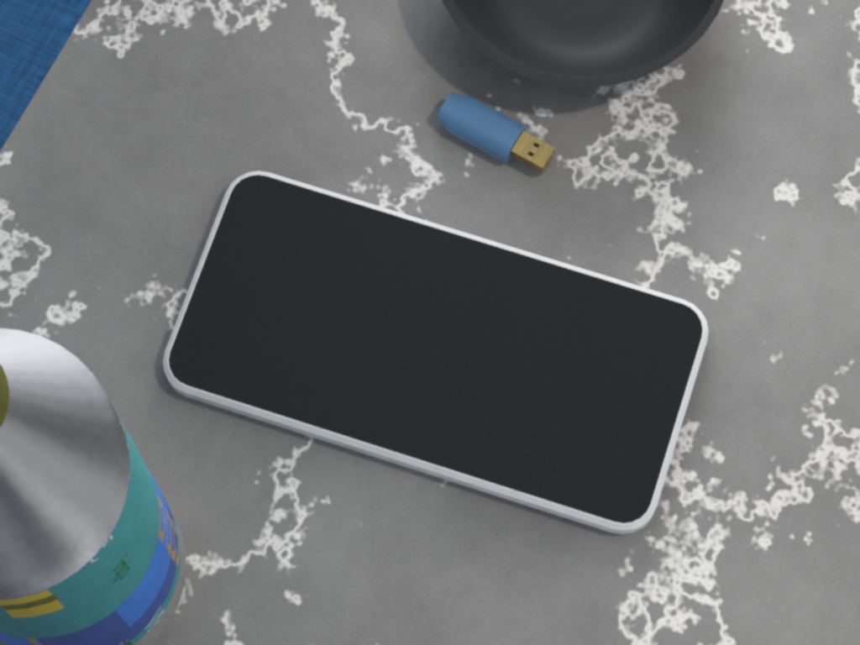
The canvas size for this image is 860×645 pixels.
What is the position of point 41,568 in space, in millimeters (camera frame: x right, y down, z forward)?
(-93, 59, 517)

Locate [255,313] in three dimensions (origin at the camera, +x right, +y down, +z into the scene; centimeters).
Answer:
(-5.4, -0.3, 67.6)

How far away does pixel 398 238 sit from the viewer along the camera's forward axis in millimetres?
683

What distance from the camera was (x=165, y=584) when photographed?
0.626 m

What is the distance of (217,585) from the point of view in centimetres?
65.8

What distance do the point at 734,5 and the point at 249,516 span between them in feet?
0.761

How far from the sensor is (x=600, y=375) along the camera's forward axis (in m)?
0.669

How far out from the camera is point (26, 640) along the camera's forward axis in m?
0.594

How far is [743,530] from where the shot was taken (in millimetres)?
662

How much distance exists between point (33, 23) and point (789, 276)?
0.855ft

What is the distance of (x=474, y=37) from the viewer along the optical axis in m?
0.686

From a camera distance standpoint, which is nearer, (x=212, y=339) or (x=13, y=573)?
(x=13, y=573)

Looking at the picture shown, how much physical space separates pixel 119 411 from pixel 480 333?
0.377ft

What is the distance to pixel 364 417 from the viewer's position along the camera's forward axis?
66.5cm

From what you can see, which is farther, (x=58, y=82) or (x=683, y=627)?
(x=58, y=82)

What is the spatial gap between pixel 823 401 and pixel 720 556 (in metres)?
0.060
